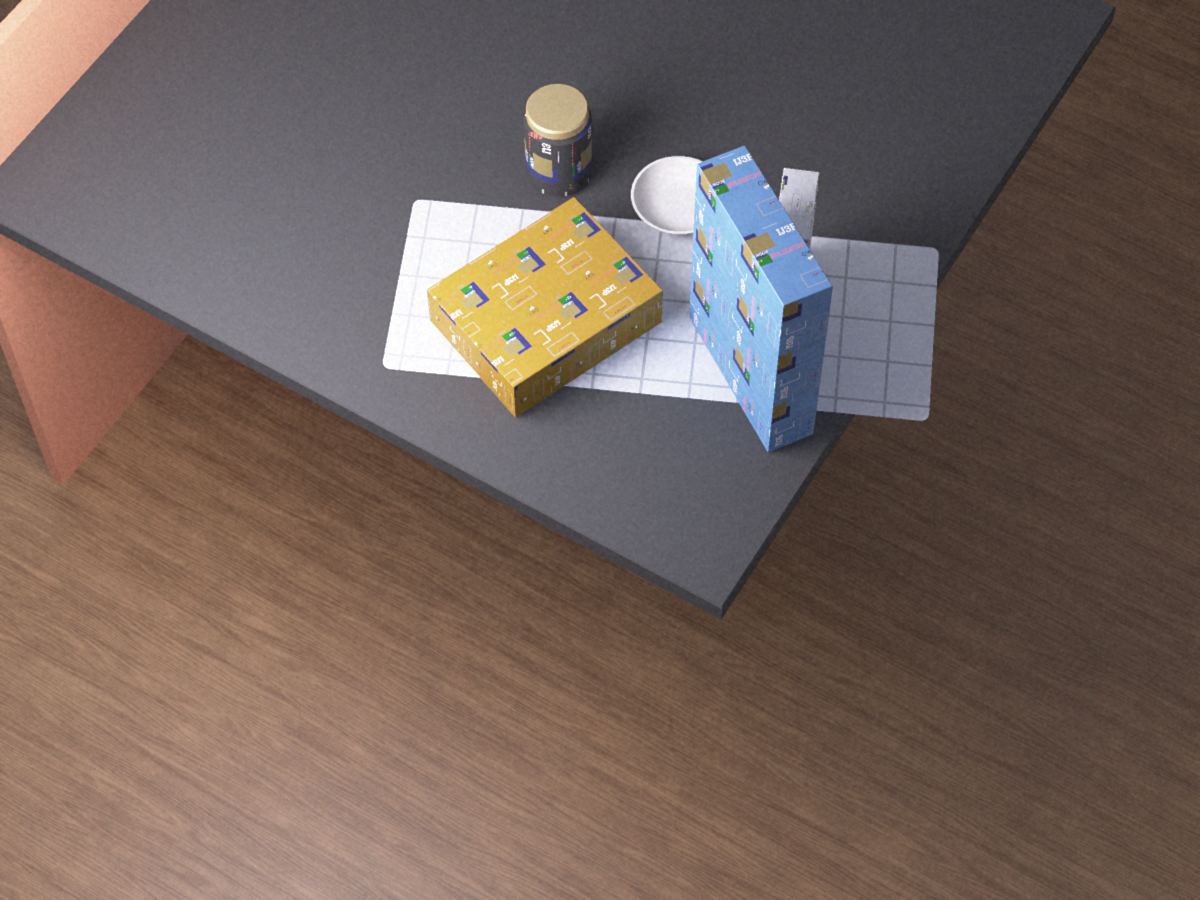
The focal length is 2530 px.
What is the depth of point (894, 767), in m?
3.294
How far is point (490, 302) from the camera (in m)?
2.809
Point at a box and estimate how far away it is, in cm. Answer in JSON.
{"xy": [758, 298], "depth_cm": 260.3}
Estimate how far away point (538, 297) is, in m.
2.812
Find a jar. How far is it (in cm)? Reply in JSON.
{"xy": [558, 140], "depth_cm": 287.2}
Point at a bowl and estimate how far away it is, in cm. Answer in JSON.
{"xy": [667, 194], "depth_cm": 295.9}
